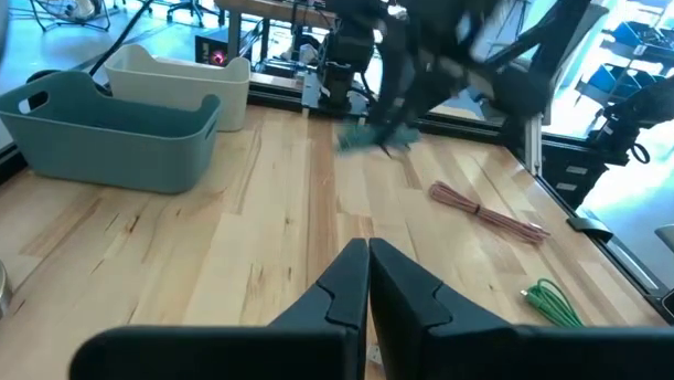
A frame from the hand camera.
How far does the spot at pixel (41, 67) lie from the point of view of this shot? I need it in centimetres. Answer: 252.7 centimetres
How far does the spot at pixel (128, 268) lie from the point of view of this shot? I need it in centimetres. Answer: 31.9 centimetres
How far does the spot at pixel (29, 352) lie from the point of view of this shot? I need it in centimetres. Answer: 24.6 centimetres
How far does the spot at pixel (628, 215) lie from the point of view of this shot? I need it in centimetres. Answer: 236.4 centimetres
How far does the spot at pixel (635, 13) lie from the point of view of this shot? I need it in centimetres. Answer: 332.8 centimetres
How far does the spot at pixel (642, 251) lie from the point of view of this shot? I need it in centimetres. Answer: 204.0 centimetres
